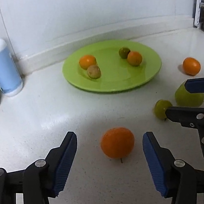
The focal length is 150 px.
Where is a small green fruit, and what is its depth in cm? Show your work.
Pixel: (161, 108)
Endpoints: (157, 118), (165, 99)
Span in the image = sqrt((165 - 157)**2 + (118 - 99)**2) = 21 px
Actual span ~ 3.0 cm
Depth = focal length * actual span / span in the image = 150 * 3.0 / 21 = 21.4 cm
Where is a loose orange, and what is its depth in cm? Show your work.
Pixel: (117, 142)
Endpoints: (106, 156), (129, 129)
Span in the image = sqrt((129 - 106)**2 + (156 - 129)**2) = 35 px
Actual span ~ 4.1 cm
Depth = focal length * actual span / span in the image = 150 * 4.1 / 35 = 17.6 cm
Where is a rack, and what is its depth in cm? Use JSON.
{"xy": [197, 11], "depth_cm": 49.8}
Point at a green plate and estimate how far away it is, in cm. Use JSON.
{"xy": [150, 53], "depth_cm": 34.4}
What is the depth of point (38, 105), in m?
0.268
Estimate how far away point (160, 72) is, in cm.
31.2
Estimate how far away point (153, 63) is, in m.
0.313
